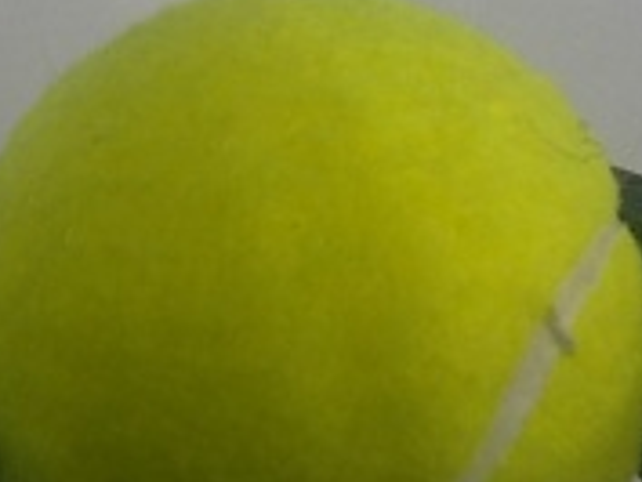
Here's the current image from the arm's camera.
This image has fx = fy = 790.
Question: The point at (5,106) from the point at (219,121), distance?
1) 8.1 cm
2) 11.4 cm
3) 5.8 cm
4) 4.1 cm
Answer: 1

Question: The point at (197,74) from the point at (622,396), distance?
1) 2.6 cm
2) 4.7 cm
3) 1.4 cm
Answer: 2

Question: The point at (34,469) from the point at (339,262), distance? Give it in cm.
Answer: 3.1 cm

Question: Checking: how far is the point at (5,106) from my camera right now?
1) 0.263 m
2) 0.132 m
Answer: 2

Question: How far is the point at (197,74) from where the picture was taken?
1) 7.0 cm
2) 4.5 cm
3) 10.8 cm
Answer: 1

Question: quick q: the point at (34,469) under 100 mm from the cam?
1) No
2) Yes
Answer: 2

